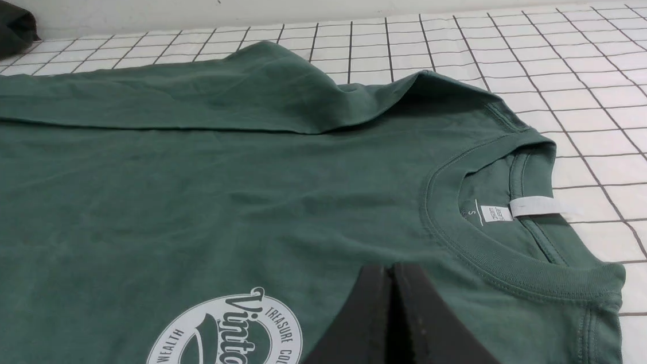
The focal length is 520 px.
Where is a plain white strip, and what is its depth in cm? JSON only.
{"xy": [533, 205], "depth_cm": 37.3}
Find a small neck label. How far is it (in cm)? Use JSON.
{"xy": [496, 213], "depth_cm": 36.9}
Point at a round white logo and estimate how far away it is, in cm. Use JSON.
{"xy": [225, 330], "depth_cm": 29.6}
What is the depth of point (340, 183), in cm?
40.8
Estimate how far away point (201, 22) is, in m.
0.75
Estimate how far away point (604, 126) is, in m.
0.46
